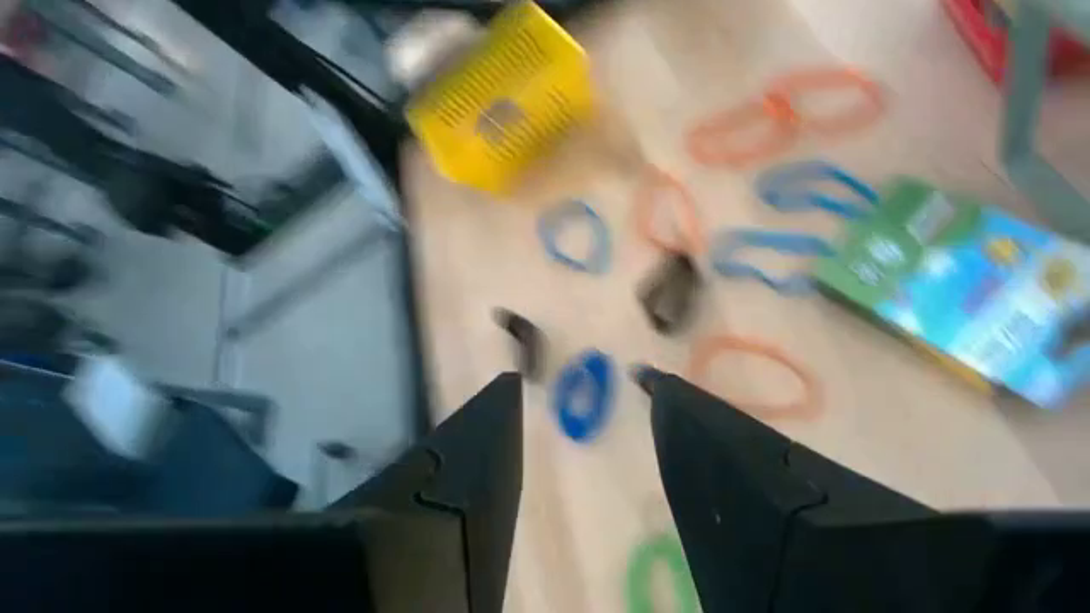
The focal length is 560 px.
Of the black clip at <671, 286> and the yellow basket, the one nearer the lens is the black clip.
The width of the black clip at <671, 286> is 0.045 meters.
